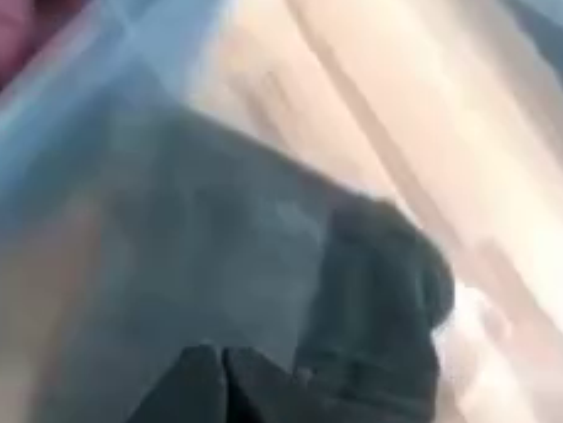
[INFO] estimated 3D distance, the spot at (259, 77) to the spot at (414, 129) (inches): 3
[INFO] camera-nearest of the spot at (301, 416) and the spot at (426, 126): spot at (301, 416)
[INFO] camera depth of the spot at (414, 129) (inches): 14
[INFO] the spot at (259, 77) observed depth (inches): 14
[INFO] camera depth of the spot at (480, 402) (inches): 13
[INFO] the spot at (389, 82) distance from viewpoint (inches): 15
